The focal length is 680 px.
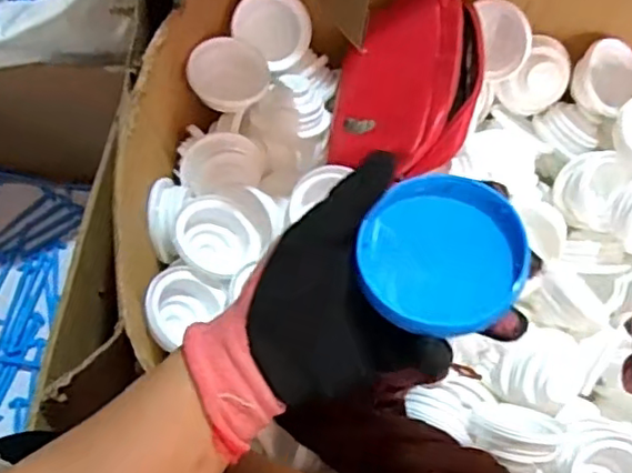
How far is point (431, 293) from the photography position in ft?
1.05

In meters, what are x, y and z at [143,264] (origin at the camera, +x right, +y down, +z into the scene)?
(-0.135, 0.023, 0.526)

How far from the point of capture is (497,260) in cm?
32.4

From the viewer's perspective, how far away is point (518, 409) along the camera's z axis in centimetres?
57.0

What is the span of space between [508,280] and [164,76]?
0.39 metres

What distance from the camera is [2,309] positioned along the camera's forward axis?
2.815 ft

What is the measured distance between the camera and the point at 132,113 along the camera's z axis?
555 millimetres

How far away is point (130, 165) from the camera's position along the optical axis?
21.33 inches

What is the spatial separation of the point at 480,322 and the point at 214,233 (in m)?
0.32

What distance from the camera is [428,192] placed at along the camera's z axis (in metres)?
0.34

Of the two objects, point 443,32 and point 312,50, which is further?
point 312,50

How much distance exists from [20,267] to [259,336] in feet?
2.19

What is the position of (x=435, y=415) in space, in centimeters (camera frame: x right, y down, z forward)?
(9.1, 13.7, 50.7)

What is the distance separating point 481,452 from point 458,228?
0.24 m

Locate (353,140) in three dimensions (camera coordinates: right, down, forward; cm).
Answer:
(3.3, -8.4, 61.3)

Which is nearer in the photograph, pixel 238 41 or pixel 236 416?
pixel 236 416

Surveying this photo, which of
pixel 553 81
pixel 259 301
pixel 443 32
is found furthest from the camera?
pixel 553 81

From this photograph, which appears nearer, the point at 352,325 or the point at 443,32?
the point at 352,325

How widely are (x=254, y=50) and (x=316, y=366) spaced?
0.42 metres

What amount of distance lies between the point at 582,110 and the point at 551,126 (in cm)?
3.3

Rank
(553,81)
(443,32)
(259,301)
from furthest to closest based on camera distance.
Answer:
(553,81) → (443,32) → (259,301)

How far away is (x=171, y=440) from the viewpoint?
0.31 metres

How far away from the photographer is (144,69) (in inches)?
22.51
